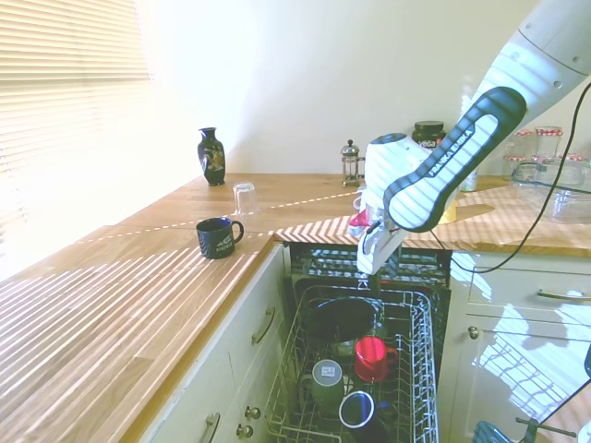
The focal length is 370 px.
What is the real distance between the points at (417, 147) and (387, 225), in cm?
16.1
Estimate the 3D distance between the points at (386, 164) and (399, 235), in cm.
19.7
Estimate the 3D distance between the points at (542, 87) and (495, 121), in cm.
6.6
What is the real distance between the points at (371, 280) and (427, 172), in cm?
31.8
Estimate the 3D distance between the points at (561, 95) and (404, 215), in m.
0.255
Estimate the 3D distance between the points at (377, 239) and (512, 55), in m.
0.365
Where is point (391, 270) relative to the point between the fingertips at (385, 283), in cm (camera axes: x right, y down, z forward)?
2.0, -2.6, 2.6
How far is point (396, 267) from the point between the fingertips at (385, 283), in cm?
4.8
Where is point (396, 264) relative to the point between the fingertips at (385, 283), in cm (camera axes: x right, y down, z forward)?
2.7, -4.4, 0.6
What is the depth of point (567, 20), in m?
0.426
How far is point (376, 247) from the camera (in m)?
0.714
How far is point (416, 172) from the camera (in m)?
0.560
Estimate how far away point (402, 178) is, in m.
0.582
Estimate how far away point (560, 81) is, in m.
0.460
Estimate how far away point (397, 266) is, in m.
0.855
